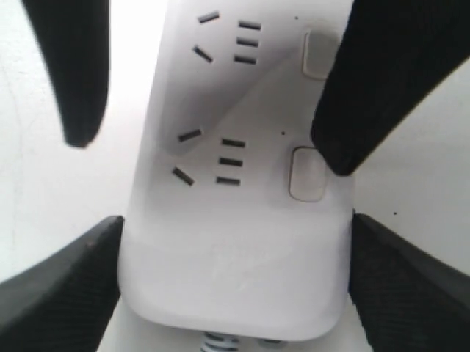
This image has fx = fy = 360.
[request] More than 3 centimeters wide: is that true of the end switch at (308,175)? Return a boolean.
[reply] false
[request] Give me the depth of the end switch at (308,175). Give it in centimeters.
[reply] 10.9 centimeters
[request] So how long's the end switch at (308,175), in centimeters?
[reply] 1.7 centimeters
